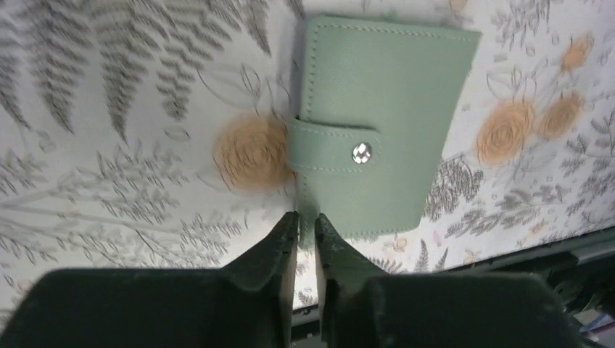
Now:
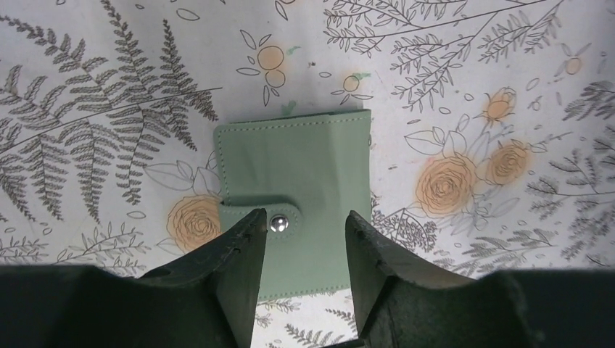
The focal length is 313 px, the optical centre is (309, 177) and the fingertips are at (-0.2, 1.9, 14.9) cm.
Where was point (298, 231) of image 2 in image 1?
[379, 165]
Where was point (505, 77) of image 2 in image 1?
[592, 23]
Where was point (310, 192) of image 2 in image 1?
[396, 124]
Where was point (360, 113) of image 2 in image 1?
[473, 34]
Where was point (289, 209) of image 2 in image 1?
[376, 138]
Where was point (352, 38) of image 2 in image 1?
out of view
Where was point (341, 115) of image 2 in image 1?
[457, 32]
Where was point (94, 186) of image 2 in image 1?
[124, 87]
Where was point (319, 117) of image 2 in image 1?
[436, 29]
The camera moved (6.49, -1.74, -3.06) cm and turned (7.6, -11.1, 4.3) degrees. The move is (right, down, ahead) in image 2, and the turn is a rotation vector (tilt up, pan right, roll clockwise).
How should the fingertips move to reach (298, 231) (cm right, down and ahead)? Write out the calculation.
Same point in image 1: (379, 165)
Lens distortion: small
With the camera's turn undone = (379, 165) rotated by (-7.6, 11.1, -4.3) degrees = (447, 199)
Disparity in x = 447 − 298 = 149 px
Pixels from centre = 447 − 309 = 138 px
Depth = (focal length × move right − pixels from centre × move ahead) ÷ disparity = (313 × 6.49 − 138 × (-3.06)) ÷ 149 = (2031.37 − (-422.28)) ÷ 149 = 2453.65 ÷ 149 = 16.5 cm
Right of the camera = (x − centre x) × depth ÷ focal length = (298 − 309) × 16.5 ÷ 313 = -0.6 cm
Down from the camera = (y − centre y) × depth ÷ focal length = (231 − 177) × 16.5 ÷ 313 = 2.8 cm
From the fingertips = (right, down, depth) − fingertips = (-0.6, 2.8, 16.5) − (-0.2, 1.9, 14.9) = (-0.4, 0.9, 1.6) cm
Between the fingers? maybe
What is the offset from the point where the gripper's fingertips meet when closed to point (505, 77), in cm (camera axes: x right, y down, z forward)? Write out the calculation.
Same point in image 1: (592, 23)
Lens distortion: small
With the camera's turn undone = (592, 23) rotated by (-7.6, 11.1, -4.3) degrees = (686, 19)
Disparity in x = 686 − 505 = 181 px
Pixels from centre = 686 − 309 = 377 px
Depth = (focal length × move right − pixels from centre × move ahead) ÷ disparity = (313 × 6.49 − 377 × (-3.06)) ÷ 181 = (2031.37 − (-1153.62)) ÷ 181 = 3184.99 ÷ 181 = 17.6 cm
Right of the camera ≈ 11.2 cm
Down from the camera ≈ -5.7 cm
From the fingertips = (right, down, depth) − fingertips = (11.2, -5.7, 17.6) − (-0.2, 1.9, 14.9) = (11.4, -7.6, 2.7) cm
Between the fingers? no
